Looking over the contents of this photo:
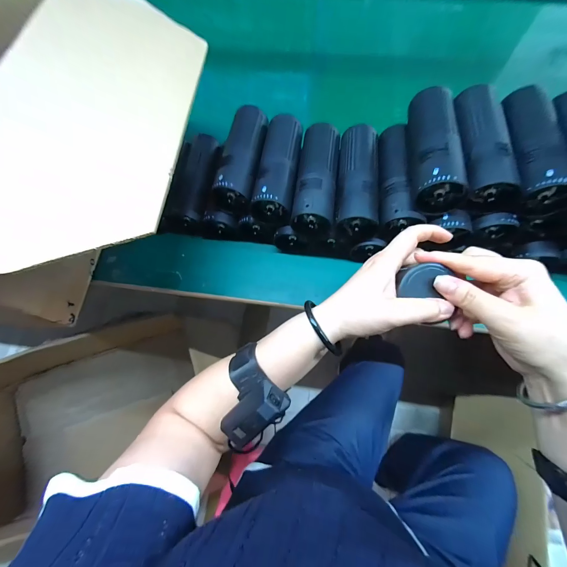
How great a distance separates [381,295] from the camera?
0.803 feet

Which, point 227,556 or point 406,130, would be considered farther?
point 406,130

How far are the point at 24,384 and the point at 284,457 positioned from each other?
837 mm

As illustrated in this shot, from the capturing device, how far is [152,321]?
906 mm

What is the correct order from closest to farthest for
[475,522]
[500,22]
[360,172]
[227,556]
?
[227,556] → [360,172] → [475,522] → [500,22]

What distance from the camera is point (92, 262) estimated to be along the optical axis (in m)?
0.426

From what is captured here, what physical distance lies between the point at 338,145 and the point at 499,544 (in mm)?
683

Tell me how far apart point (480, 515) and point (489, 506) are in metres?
0.025

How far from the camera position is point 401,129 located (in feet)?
1.277

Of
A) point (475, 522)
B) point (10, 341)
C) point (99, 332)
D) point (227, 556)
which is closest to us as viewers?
point (227, 556)

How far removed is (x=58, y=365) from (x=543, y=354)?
1.086 metres

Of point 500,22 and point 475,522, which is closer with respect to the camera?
point 475,522

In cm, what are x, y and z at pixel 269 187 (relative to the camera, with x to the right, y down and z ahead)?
(-1.9, -12.6, 36.7)

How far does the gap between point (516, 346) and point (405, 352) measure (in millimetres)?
1133

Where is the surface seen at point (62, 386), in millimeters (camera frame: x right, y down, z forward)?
(-689, 320, 871)

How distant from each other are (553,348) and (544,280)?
0.050 m

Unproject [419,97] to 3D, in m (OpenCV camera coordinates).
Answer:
(0.180, -0.246, 0.370)

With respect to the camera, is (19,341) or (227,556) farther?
(19,341)

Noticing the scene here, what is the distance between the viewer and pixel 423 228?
0.257 metres

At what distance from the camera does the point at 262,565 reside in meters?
0.175

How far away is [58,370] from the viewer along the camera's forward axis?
33.34 inches

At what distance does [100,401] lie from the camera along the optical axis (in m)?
0.943

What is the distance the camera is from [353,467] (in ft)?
1.551
